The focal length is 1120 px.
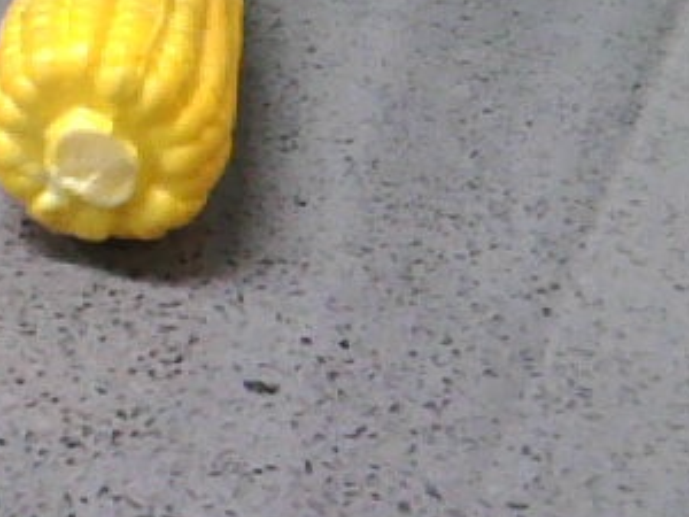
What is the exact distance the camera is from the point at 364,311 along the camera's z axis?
0.748 ft

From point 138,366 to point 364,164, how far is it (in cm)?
9.9

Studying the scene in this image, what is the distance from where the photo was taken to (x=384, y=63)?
329 millimetres

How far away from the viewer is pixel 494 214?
10.67 inches

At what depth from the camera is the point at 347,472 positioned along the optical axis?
190mm

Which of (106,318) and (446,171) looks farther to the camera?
(446,171)

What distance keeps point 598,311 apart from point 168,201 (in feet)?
0.314

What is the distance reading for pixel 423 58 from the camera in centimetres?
33.7

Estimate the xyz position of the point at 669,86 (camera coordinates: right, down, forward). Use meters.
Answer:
(0.096, -0.051, 0.356)

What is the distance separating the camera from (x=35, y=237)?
22.3 centimetres

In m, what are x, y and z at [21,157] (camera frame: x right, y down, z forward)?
(-0.060, -0.019, 0.204)

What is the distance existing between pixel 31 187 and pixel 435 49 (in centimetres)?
16.9

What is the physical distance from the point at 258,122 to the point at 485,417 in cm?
10.9

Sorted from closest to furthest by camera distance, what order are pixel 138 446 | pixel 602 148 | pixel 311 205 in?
pixel 138 446 → pixel 311 205 → pixel 602 148

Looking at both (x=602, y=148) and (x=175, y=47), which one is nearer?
(x=175, y=47)

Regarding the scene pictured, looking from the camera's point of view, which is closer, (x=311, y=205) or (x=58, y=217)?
(x=58, y=217)

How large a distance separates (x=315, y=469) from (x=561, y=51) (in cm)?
21.1

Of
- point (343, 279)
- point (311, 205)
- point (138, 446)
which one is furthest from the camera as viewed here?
point (311, 205)

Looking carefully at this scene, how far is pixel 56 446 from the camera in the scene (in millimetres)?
178

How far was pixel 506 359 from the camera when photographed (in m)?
0.226

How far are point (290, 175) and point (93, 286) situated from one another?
67 millimetres

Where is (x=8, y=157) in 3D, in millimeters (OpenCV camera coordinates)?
(-62, -19, 204)

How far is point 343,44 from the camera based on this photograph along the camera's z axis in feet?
1.093
